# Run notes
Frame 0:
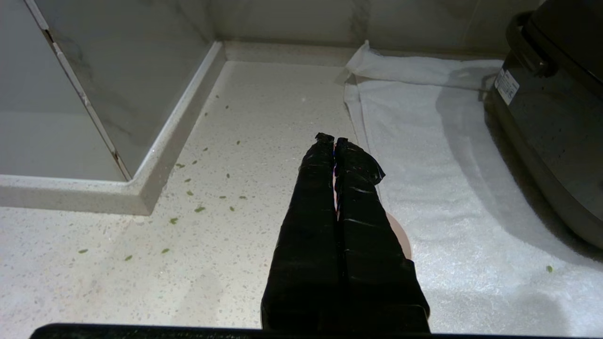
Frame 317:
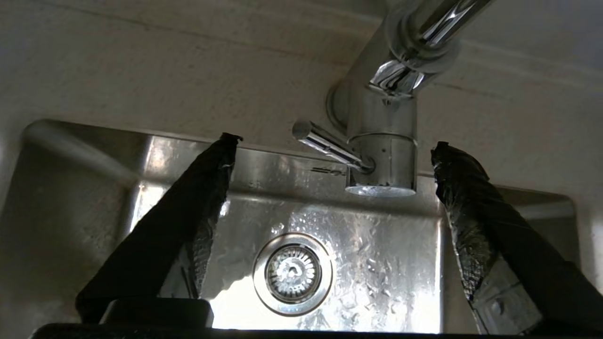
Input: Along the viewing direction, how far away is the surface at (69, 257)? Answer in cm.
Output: From the viewpoint of this photo, the surface at (69, 257) is 27.3 cm away.
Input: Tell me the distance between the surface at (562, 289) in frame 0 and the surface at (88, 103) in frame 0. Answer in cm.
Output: The surface at (88, 103) in frame 0 lies at a distance from the surface at (562, 289) in frame 0 of about 50.4 cm.
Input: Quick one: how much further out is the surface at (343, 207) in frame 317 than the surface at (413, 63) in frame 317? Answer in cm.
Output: Along the depth axis, the surface at (343, 207) in frame 317 lies beyond the surface at (413, 63) in frame 317 by 27.4 cm.
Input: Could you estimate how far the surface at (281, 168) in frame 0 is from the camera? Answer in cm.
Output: Looking through the camera, the surface at (281, 168) in frame 0 is about 43.5 cm away.
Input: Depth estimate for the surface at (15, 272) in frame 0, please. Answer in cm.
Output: The depth of the surface at (15, 272) in frame 0 is 31.9 cm.
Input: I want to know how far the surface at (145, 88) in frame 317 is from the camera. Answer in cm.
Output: By my estimate, the surface at (145, 88) in frame 317 is 23.5 cm from the camera.
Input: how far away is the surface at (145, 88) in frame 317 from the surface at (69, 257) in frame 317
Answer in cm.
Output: The surface at (69, 257) in frame 317 and the surface at (145, 88) in frame 317 are 17.1 cm apart.
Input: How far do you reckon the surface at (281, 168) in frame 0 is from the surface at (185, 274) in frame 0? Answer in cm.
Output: Straight-line distance, the surface at (281, 168) in frame 0 to the surface at (185, 274) in frame 0: 18.5 cm.
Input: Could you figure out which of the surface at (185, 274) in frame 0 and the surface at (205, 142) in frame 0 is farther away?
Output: Looking at the surface at (185, 274) in frame 0 and the surface at (205, 142) in frame 0, the one further back is the surface at (205, 142) in frame 0.
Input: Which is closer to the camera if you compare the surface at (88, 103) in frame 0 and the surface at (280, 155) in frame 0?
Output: Measured from the camera, the closer of the surface at (88, 103) in frame 0 and the surface at (280, 155) in frame 0 is the surface at (88, 103) in frame 0.
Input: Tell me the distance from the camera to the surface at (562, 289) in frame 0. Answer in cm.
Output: The range from the camera to the surface at (562, 289) in frame 0 is 31.5 cm.
